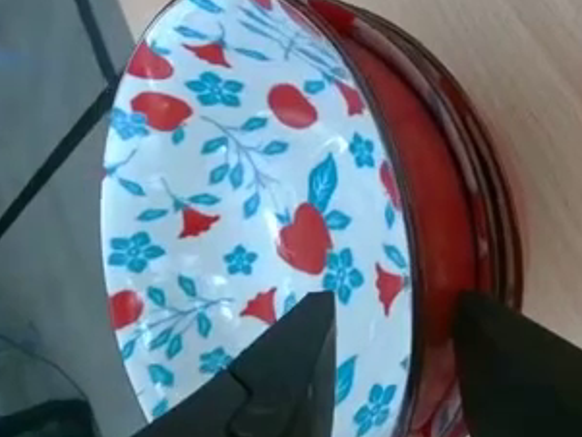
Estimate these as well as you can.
The camera sees the spot at pixel 58,107 at a depth of 233.6 centimetres.
Between the spot at pixel 561,16 and the spot at pixel 314,321, the one closer to the camera is the spot at pixel 314,321.
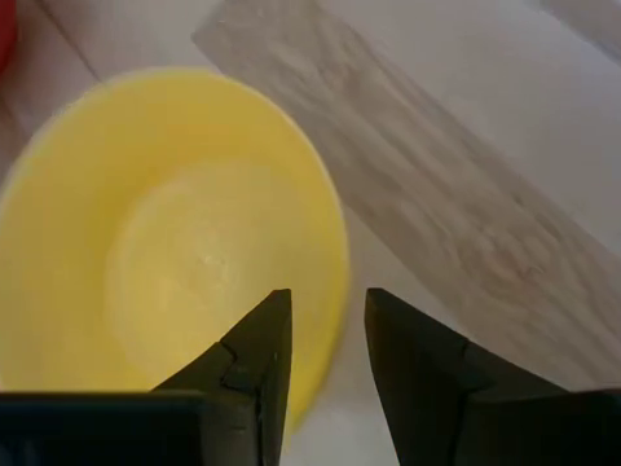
The camera sees the spot at pixel 414,97 at a depth of 14.8 centimetres.
Between the spot at pixel 167,250 and the spot at pixel 573,387, the one closer to the camera is the spot at pixel 573,387.
